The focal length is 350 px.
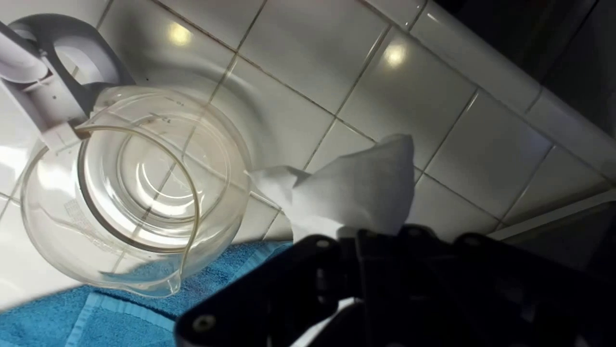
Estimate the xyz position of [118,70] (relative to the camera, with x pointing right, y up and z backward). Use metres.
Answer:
(-0.156, 0.086, -0.286)

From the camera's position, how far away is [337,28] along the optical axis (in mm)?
335

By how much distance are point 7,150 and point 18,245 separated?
9.3 centimetres

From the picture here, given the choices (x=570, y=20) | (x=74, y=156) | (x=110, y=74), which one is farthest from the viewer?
(x=570, y=20)

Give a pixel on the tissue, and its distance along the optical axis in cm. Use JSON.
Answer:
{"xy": [353, 193], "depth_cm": 15.3}

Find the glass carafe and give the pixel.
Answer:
(140,193)

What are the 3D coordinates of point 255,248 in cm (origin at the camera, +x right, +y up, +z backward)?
(-5.5, -7.4, -35.6)

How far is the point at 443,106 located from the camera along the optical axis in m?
0.362

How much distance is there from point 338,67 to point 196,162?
0.166 meters

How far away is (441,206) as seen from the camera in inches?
15.17

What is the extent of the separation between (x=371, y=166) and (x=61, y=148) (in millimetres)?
166

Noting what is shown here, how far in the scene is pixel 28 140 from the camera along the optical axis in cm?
32.6

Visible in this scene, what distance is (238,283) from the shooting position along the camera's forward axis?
0.100 m

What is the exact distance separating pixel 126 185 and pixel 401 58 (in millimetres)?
295

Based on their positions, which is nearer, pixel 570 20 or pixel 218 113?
pixel 218 113

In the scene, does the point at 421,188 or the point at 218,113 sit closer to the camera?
the point at 218,113

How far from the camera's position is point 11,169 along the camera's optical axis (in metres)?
0.329

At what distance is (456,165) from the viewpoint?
1.238 ft

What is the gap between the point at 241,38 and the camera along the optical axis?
32.8cm
